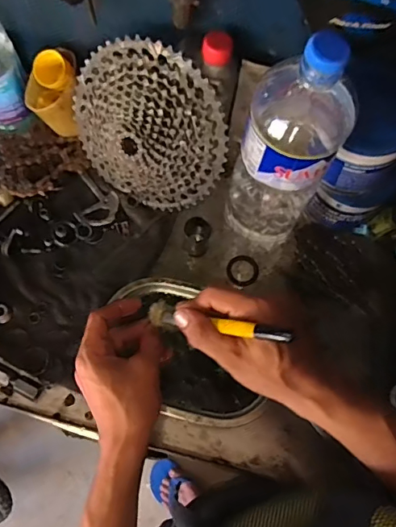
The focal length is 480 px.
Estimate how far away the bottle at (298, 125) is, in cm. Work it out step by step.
Edges: (345, 39), (232, 226)
Real span ~ 21.4 cm
Apparent span = sqrt((345 - 232)**2 + (226 - 39)**2) = 218 px
Depth = focal length * real span / apparent span = 480 * 21.4 / 218 = 47.1 cm
